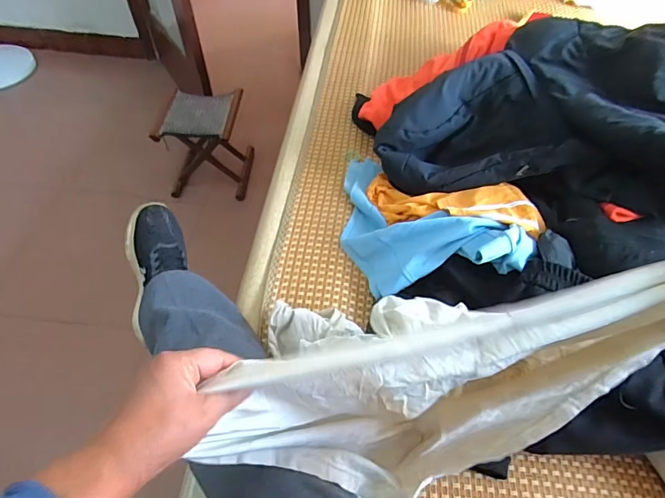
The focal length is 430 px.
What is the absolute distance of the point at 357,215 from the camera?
86.9 centimetres

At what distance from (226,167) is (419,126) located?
1.157 m

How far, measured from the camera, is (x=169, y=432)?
0.997ft

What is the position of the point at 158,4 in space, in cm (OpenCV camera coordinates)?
(-79.7, -112.6, 209.1)

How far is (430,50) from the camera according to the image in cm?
125.5

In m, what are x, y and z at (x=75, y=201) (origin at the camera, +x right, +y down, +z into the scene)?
(-1.040, -0.193, 1.825)

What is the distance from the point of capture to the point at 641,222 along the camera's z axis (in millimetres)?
721

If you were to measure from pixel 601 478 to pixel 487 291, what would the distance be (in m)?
0.296

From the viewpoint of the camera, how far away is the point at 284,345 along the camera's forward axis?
659 mm

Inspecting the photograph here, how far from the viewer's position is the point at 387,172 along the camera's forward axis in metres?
0.866

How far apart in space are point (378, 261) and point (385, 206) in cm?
12.8

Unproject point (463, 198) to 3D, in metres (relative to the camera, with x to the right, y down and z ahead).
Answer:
(0.239, -0.092, 0.782)

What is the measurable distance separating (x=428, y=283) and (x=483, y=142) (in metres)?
0.341

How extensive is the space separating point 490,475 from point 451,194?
46.6 centimetres

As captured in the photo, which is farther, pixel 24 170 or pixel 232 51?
pixel 232 51

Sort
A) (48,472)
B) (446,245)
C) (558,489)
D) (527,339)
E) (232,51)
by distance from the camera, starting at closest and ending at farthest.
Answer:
(48,472) → (527,339) → (558,489) → (446,245) → (232,51)

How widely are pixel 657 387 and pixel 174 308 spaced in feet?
2.225

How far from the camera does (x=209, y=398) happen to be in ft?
1.102

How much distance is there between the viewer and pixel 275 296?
2.449ft

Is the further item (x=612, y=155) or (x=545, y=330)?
(x=612, y=155)

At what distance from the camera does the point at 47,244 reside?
164.0cm

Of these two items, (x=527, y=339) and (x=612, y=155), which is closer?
(x=527, y=339)

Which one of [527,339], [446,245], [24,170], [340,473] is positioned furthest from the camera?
[24,170]
